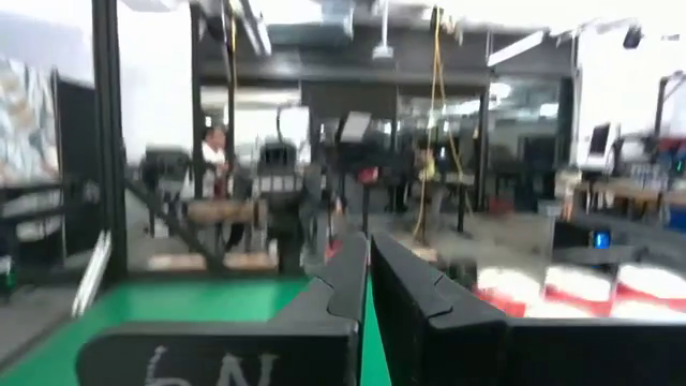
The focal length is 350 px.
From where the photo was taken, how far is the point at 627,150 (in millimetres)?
2893

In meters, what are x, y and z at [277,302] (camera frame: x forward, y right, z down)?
(0.566, -0.105, 0.182)

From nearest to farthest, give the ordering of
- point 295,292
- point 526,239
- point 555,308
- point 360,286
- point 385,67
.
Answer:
point 360,286 < point 555,308 < point 295,292 < point 526,239 < point 385,67

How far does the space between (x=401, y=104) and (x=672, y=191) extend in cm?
237.8

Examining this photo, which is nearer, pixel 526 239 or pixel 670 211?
pixel 670 211

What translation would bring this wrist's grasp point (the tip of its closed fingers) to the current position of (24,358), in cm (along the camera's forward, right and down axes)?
(30.7, -39.4, 18.3)

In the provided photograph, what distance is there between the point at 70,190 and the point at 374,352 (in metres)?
1.830

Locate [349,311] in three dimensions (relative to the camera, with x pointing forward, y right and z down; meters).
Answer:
(0.060, 0.001, 0.021)

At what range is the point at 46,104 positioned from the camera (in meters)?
1.603

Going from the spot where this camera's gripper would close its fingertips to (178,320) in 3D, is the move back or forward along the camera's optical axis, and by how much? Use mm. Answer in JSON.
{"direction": "forward", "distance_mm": 397}

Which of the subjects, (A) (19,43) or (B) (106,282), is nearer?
(B) (106,282)

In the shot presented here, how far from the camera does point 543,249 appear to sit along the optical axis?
3.088 m

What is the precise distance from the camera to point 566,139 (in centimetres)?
401.7

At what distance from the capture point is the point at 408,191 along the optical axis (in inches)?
159.24

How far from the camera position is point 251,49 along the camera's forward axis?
3399 millimetres

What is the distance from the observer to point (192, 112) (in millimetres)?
2882

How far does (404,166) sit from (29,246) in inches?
126.27

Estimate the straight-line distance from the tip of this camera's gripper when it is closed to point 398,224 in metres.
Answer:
3.894

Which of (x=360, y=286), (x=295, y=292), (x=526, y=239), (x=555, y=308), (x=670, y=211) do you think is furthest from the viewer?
(x=526, y=239)

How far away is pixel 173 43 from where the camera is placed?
2.801m

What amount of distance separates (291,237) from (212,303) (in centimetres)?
22.9

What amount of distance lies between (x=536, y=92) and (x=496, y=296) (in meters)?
4.441

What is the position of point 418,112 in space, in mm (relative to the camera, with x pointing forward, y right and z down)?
(3855, 854, -882)

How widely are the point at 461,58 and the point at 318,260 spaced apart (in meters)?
3.743

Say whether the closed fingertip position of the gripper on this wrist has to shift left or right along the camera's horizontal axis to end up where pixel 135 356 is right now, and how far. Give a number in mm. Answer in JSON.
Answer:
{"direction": "left", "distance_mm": 32}

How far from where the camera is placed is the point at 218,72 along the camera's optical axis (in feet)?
10.393

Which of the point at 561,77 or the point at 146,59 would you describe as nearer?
the point at 146,59
